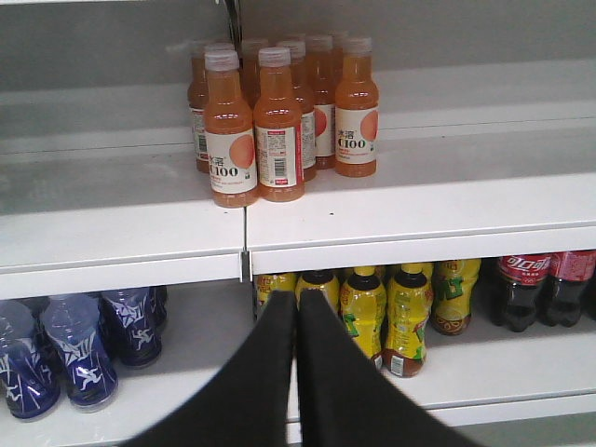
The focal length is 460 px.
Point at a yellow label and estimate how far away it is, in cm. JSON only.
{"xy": [408, 304], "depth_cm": 66.5}
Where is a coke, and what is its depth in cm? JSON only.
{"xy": [522, 272], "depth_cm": 75.2}
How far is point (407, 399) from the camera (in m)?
0.071
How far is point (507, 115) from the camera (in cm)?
85.5
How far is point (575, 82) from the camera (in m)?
0.839
